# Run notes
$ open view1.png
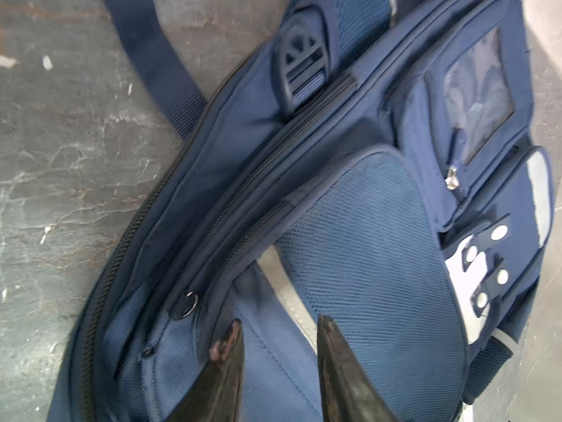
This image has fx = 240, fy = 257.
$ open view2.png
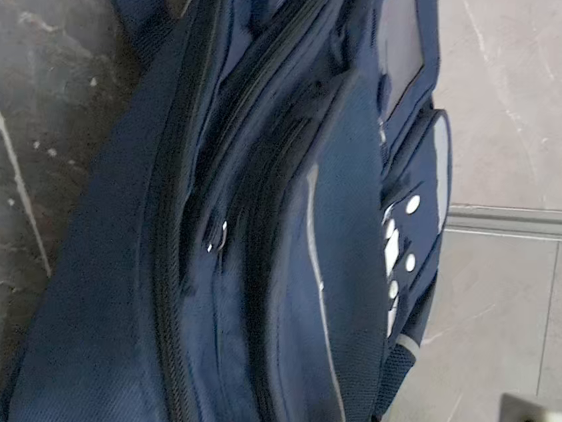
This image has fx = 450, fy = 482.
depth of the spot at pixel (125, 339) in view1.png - 11 centimetres
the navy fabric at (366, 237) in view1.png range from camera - 13 centimetres
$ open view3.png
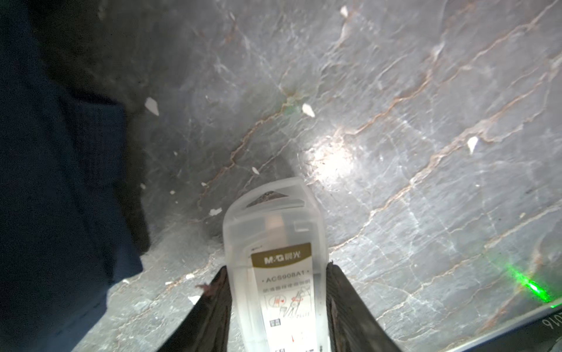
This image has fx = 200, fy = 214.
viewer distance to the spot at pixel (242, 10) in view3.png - 7 centimetres
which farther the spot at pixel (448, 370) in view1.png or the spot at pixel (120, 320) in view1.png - the spot at pixel (448, 370) in view1.png
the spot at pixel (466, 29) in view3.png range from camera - 7 centimetres
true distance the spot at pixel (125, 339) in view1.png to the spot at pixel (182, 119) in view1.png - 11 centimetres
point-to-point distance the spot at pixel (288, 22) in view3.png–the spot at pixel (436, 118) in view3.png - 7 centimetres
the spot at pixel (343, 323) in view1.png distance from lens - 13 centimetres
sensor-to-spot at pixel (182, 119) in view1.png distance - 14 centimetres
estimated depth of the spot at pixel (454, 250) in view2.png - 90 centimetres
